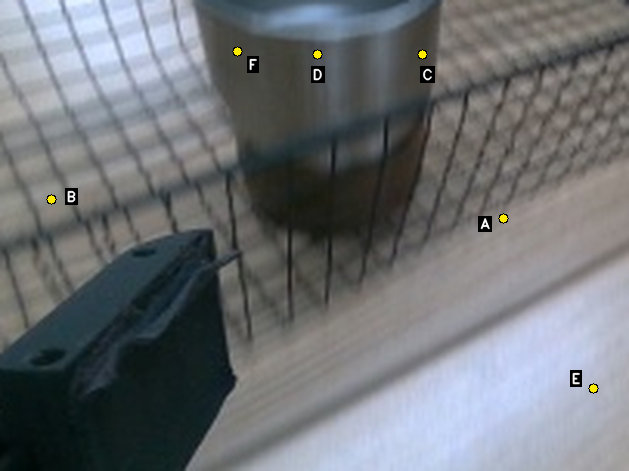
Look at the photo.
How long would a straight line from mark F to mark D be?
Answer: Roughly 2.2 cm in a straight line.
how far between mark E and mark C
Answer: 11.6 cm or so.
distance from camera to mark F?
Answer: About 18.5 cm.
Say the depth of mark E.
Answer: The depth is 20.1 cm.
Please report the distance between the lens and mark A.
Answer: 24.8 cm from the camera.
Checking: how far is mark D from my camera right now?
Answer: The depth is 17.7 cm.
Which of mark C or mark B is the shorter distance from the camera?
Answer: Mark C is nearer.
